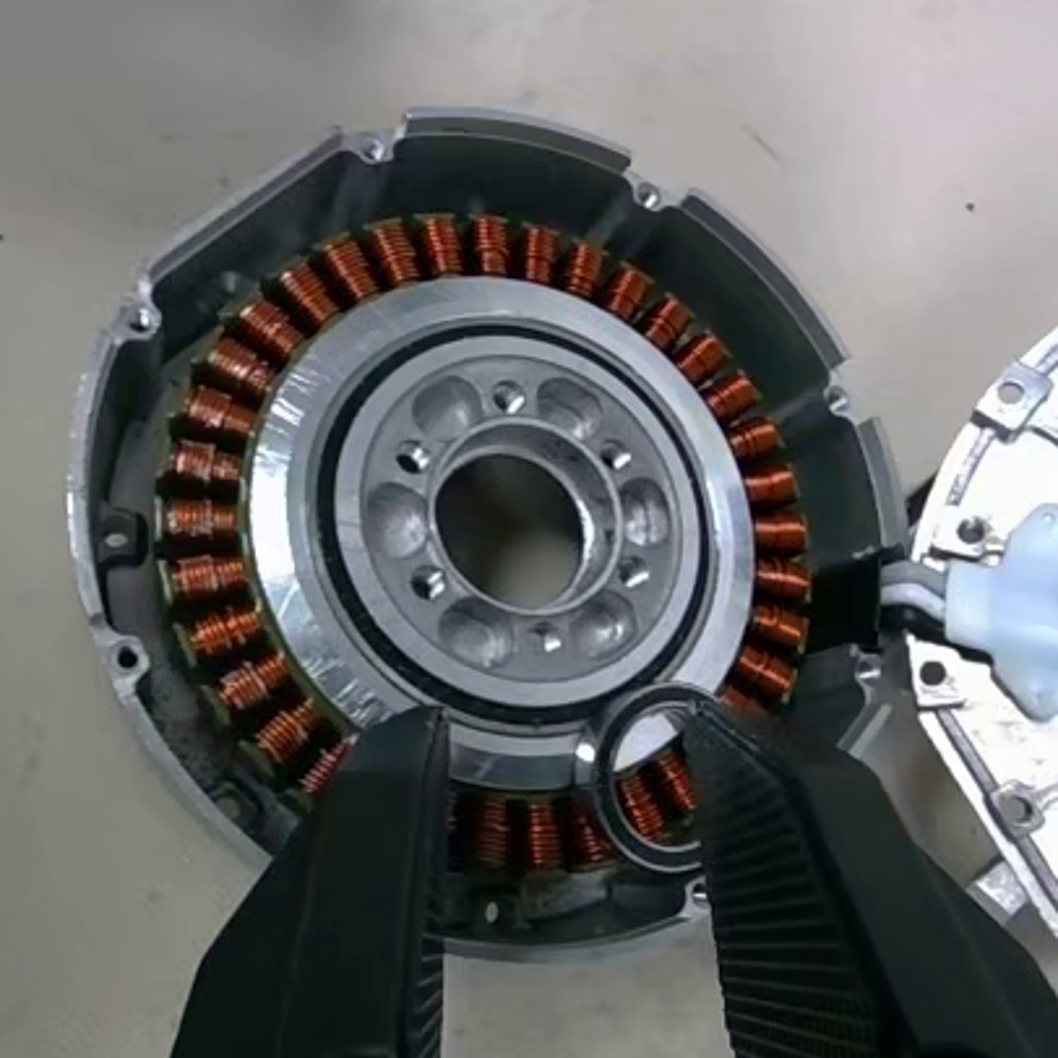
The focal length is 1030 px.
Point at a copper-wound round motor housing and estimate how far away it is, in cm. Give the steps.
Position in the image: (454, 314)
Endpoints: (94, 358), (865, 690)
Apparent size = √((865 − 94)² + (690 − 358)²) = 839 px
Actual size ≈ 9.3 cm
Depth = focal length × actual size / apparent size = 1030 × 9.3 / 839 = 11.4 cm
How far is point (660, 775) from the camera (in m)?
0.12
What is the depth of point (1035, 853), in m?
0.12
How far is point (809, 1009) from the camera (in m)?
0.07
